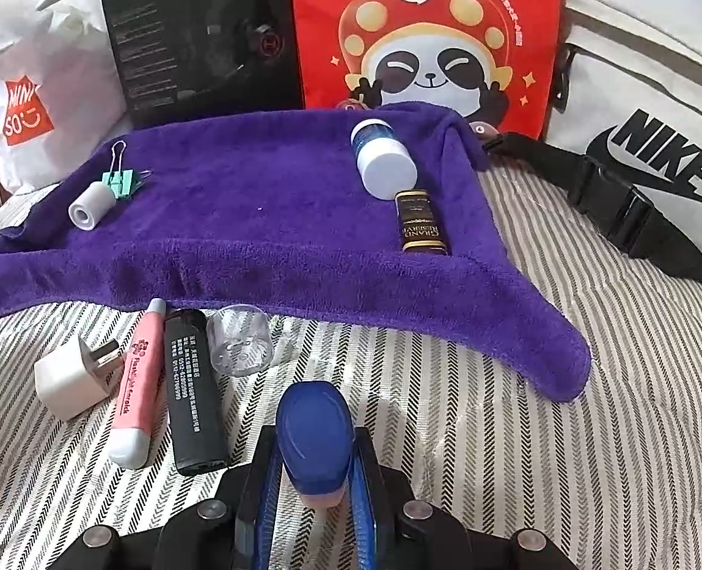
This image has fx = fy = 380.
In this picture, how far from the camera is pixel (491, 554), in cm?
approx. 5.9 cm
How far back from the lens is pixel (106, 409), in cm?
approx. 13.7 cm
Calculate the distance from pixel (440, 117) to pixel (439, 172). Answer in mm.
approx. 57 mm
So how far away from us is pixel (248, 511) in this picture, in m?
approx. 0.070 m
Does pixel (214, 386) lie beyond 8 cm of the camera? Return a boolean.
true
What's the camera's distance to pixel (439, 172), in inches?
approx. 10.5 in
